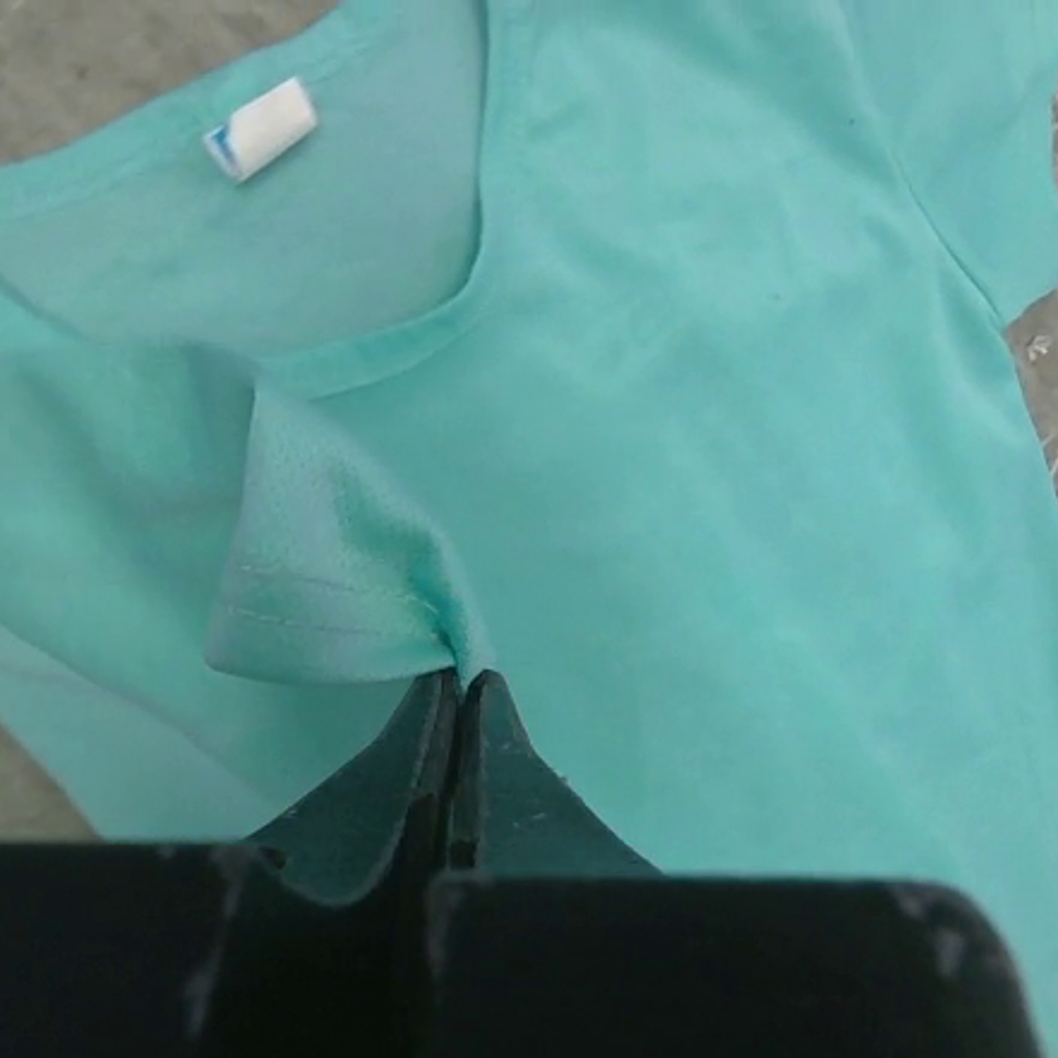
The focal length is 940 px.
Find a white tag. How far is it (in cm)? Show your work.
Pixel: (277, 121)
Edge pixels: (219, 162), (307, 96)
Span in the image = √((307 - 219)² + (162 - 96)²) = 110 px
Real span ≈ 2.9 cm
Distance = focal length × real span / span in the image = 940 × 2.9 / 110 = 24.8 cm
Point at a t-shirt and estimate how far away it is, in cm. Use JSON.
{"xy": [586, 377], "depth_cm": 30.0}
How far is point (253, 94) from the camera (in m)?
0.245
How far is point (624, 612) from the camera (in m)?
0.318
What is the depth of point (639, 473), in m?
0.314
